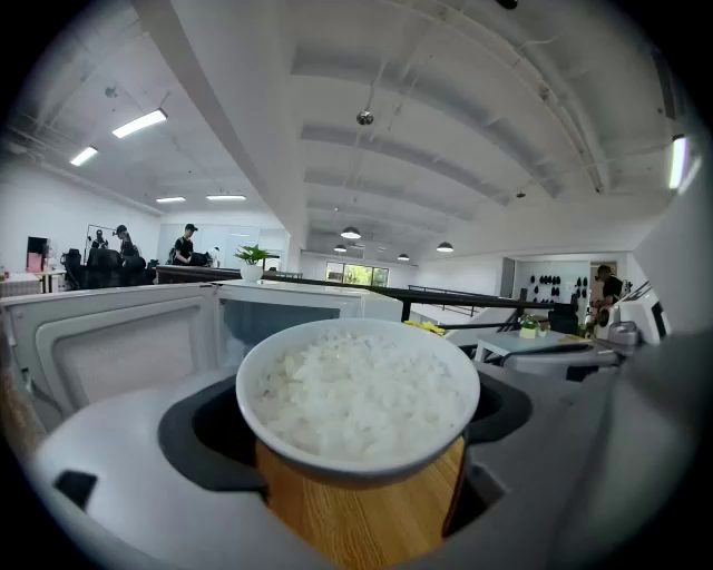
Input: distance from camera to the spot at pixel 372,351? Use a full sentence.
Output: The spot at pixel 372,351 sits 10.5 centimetres from the camera.
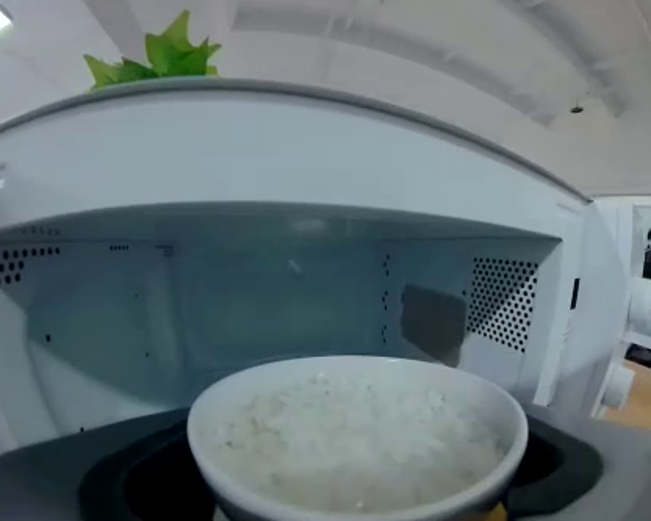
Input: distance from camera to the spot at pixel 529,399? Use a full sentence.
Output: The spot at pixel 529,399 sits 10.9 centimetres from the camera.
